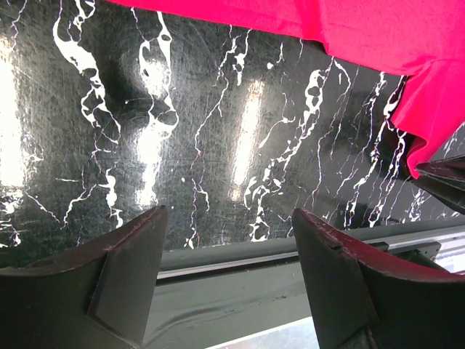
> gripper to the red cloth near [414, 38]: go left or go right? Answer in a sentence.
The lateral correction needed for the red cloth near [414, 38] is to the right.
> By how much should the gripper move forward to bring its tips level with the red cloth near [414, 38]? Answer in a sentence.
The forward offset of the red cloth near [414, 38] from the gripper's fingertips along the approach axis is 24.9 cm.
